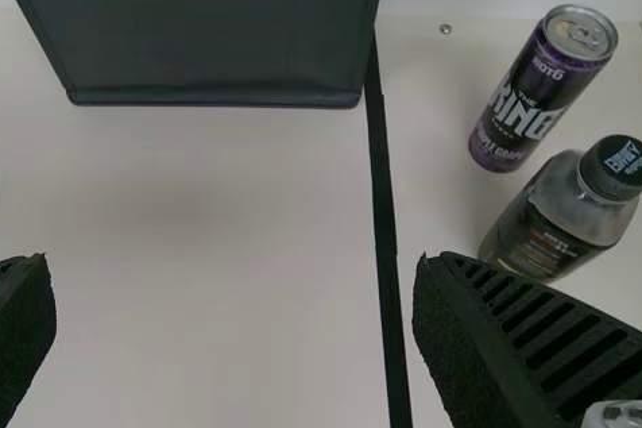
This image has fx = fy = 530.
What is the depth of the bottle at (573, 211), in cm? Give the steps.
True size: about 6.7 cm
Edge pixels: (533, 177), (613, 245)
Size in pixels = sqrt((613 - 533)^2 + (245 - 177)^2) = 105 px
Depth = focal length * true size / size in pixels = 530 * 6.7 / 105 = 33.8 cm
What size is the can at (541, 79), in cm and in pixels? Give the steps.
True size: about 15.7 cm
Edge pixels: (474, 160), (598, 12)
Size in pixels = sqrt((598 - 474)^2 + (160 - 12)^2) = 193 px
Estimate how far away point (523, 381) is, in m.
0.07
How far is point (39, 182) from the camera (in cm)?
49.2
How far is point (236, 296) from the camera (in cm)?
45.0
